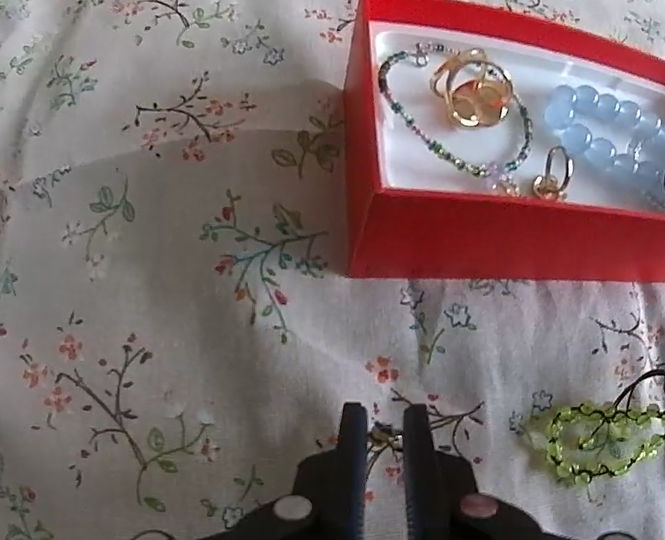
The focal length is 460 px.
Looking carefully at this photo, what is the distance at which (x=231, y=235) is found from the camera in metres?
0.16

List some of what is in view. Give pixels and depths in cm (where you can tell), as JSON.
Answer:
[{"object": "green bead bracelet", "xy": [603, 439]}, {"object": "thin beaded bracelet", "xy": [401, 109]}, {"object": "blue bead bracelet", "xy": [607, 129]}, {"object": "red box", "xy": [520, 237], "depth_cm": 13.6}]

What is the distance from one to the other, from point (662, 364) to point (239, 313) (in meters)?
0.18

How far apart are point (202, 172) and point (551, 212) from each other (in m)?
0.12

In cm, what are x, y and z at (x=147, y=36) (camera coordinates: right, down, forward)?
(-9.7, -12.0, 20.2)

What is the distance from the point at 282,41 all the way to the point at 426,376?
0.539 feet

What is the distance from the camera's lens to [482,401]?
151 mm

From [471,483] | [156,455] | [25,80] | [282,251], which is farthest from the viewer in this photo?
[25,80]

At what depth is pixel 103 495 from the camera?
0.425 ft

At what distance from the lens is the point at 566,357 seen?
0.524 feet

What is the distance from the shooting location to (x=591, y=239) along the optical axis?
13.6 cm

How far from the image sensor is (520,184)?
0.471ft

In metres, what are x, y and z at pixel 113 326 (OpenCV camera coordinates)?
(-0.080, 0.019, 0.154)

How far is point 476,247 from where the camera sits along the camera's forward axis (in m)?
0.14

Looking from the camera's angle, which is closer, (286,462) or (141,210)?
(286,462)

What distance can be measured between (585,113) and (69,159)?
0.22 meters

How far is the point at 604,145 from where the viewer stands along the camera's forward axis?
0.15 m

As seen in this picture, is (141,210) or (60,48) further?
(60,48)
